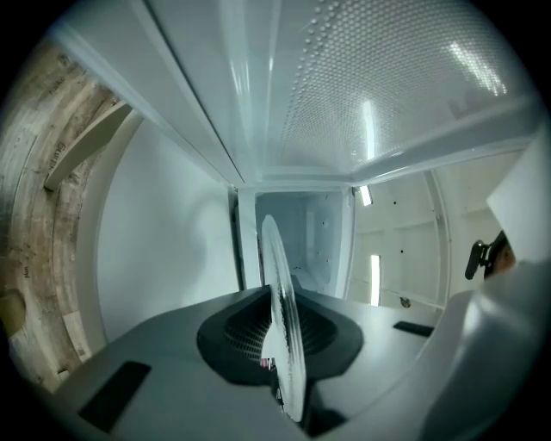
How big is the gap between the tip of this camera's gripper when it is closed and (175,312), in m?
0.09

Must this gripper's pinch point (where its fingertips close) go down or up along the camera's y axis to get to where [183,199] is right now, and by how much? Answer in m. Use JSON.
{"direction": "up", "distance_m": 0.073}

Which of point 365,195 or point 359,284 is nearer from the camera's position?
point 365,195

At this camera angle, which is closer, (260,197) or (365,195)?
(260,197)

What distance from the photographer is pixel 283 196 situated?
1.559ft

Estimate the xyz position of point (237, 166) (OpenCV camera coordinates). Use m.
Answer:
(-0.041, -0.058, 0.127)

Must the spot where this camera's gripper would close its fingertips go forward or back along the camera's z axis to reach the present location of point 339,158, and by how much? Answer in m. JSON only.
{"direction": "forward", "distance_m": 0.024}

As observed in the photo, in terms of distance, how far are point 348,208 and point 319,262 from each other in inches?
8.85

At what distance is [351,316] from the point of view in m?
0.05

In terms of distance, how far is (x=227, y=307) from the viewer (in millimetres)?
68

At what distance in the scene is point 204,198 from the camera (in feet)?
0.45

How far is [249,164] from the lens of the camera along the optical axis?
0.13 metres

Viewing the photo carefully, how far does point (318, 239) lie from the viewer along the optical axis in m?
0.41

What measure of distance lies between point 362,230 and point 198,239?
4226 mm

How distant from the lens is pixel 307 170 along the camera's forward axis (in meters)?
0.17

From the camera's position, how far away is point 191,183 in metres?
0.11

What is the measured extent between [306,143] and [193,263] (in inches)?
5.95

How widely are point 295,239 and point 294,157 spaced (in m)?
0.40

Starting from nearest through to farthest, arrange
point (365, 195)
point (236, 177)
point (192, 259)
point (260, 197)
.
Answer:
point (192, 259) < point (236, 177) < point (260, 197) < point (365, 195)

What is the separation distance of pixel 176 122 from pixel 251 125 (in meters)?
0.05

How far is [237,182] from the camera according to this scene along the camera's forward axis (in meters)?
0.18

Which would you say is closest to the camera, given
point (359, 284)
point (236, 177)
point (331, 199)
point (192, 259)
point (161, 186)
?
point (161, 186)

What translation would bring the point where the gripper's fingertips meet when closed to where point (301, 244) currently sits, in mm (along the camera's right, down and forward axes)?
(93, 35, 393)

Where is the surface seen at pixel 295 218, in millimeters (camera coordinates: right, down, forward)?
(75, -14, 492)

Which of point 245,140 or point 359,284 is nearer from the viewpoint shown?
point 245,140

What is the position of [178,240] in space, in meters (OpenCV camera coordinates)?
(-0.076, 0.015, 0.087)

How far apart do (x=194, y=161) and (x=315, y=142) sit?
11.5cm
